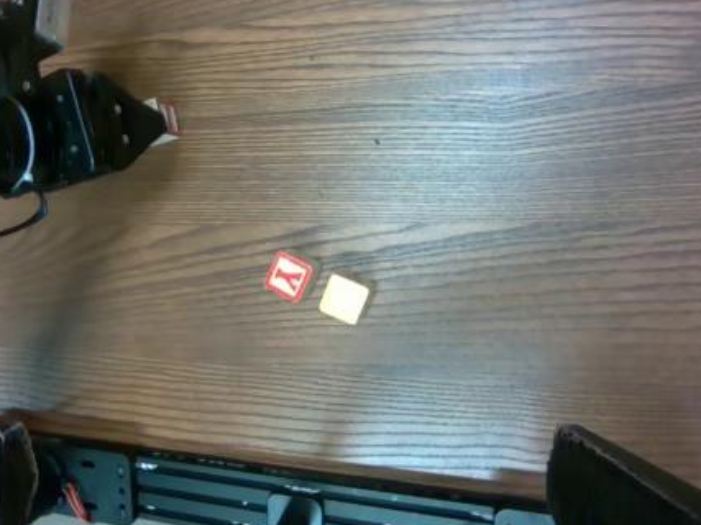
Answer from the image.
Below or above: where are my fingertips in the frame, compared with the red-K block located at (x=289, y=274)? Below
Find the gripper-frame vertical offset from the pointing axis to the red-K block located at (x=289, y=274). Down by 10.8 centimeters
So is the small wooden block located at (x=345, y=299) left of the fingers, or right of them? Right
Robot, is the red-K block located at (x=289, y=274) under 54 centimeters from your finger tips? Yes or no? Yes
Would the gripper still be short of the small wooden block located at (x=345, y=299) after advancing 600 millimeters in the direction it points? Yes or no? No
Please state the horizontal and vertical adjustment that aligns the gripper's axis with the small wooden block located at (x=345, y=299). Right by 4.1 centimeters; down by 12.0 centimeters
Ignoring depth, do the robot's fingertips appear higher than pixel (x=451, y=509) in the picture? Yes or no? Yes
